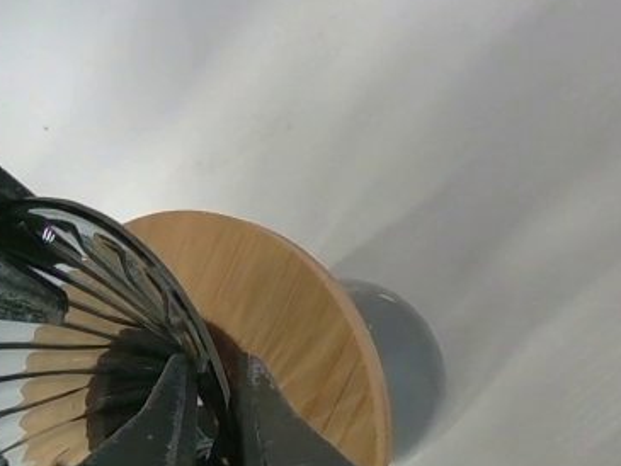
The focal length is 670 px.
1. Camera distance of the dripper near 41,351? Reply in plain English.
Approximately 186 mm.
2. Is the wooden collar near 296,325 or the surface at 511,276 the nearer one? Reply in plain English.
It's the wooden collar near 296,325.
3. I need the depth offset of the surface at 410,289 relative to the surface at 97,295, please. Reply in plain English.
It's 146 mm deeper.
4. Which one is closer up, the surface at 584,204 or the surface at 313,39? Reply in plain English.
I'd say the surface at 584,204.
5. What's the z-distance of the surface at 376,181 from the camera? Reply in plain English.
I'd estimate 315 mm.
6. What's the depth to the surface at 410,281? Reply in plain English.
Around 303 mm.
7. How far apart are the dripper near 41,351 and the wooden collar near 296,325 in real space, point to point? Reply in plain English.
I get 77 mm.
